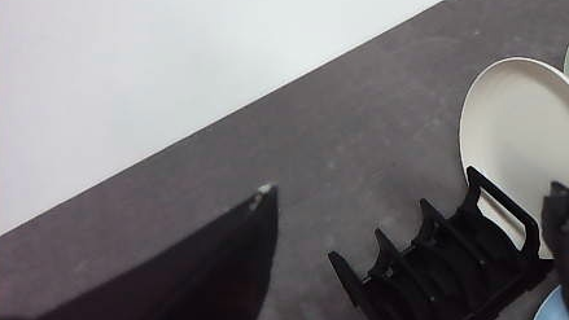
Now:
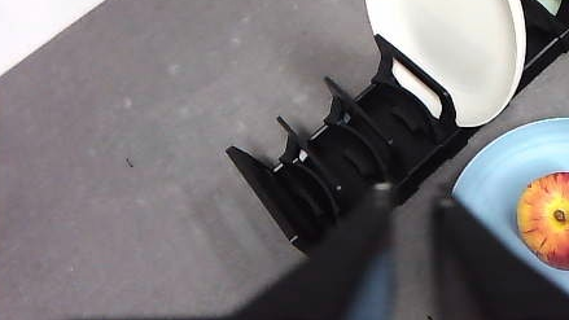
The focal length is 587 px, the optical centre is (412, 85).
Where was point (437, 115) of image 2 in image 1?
[519, 247]
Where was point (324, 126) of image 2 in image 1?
[412, 246]
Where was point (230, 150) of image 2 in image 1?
[330, 254]
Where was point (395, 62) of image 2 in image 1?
[483, 193]
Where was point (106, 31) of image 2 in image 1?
[214, 147]
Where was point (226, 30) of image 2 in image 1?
[322, 156]
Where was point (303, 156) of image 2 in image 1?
[390, 272]
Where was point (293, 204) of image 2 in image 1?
[382, 313]
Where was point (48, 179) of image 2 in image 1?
hidden
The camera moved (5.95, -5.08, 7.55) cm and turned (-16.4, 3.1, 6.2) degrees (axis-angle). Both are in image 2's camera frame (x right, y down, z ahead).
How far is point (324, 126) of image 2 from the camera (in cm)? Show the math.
In image 1: (412, 246)
Lens distortion: small
With the camera's turn undone = (412, 246) rotated by (16.4, -3.1, -6.2) degrees = (388, 75)
Disparity in x = 388 - 324 = 64 px
Pixels from centre = 388 - 412 = -24 px
Depth = (focal length * move right - pixels from centre * move ahead) / disparity = (587 * 5.95 - (-24) * 7.55) / 64 = (3492.65 - (-181.2)) / 64 = 3673.85 / 64 = 57.4 cm
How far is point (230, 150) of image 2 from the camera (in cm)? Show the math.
In image 1: (330, 254)
Lens distortion: small
With the camera's turn undone = (330, 254) rotated by (16.4, -3.1, -6.2) degrees = (311, 92)
Disparity in x = 311 - 230 = 81 px
Pixels from centre = 311 - 412 = -101 px
Depth = (focal length * move right - pixels from centre * move ahead) / disparity = (587 * 5.95 - (-101) * 7.55) / 81 = (3492.65 - (-762.55)) / 81 = 4255.2 / 81 = 52.5 cm
